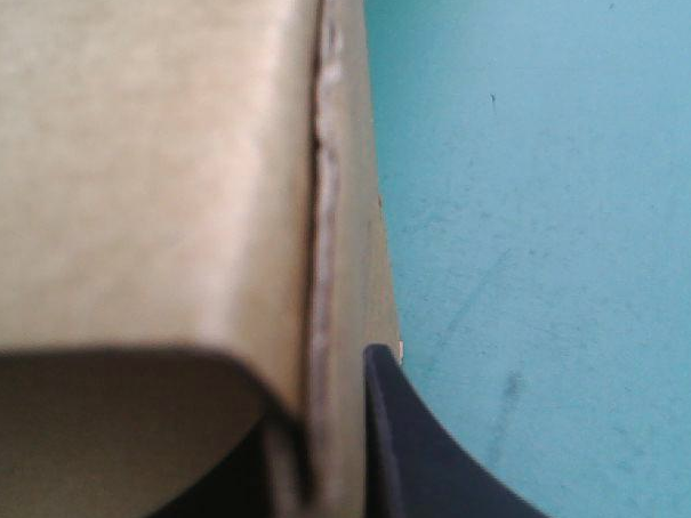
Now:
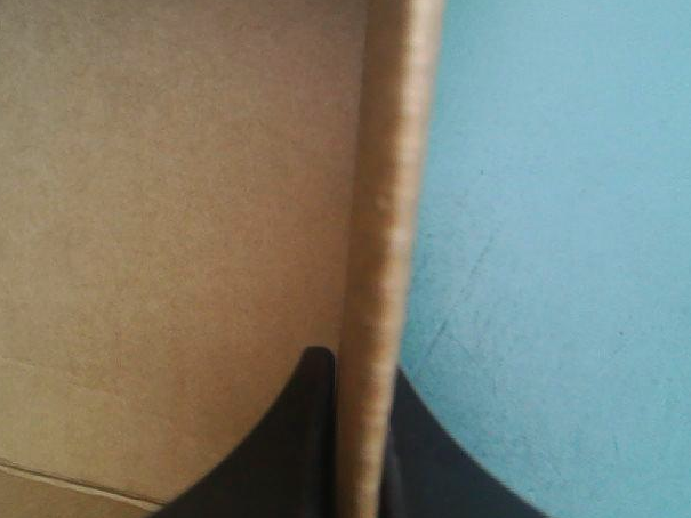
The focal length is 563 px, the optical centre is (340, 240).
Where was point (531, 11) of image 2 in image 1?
out of view
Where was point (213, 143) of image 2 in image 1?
out of view
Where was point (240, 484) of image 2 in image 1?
on the gripper
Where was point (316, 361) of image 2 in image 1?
on the gripper
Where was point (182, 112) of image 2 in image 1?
out of view
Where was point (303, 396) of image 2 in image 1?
on the gripper
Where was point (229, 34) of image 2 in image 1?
out of view
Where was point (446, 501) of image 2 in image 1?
on the gripper
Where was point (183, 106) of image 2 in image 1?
out of view
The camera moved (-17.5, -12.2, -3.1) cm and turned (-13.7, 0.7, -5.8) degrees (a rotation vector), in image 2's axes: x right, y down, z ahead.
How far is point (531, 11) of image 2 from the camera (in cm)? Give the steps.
Match in image 1: out of view, so can't triangulate
Depth by eye ≈ 32.4 cm
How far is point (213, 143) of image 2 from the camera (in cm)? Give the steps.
Match in image 1: out of view, so can't triangulate
Depth by eye ≈ 16.8 cm
